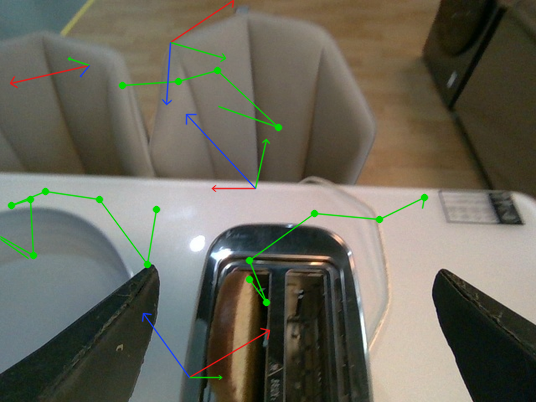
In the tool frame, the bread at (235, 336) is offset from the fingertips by 3.3 centimetres left, 14.7 centimetres down and 9.5 centimetres forward.
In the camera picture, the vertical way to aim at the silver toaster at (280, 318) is down.
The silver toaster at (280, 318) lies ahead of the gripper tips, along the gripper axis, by 13.3 centimetres.
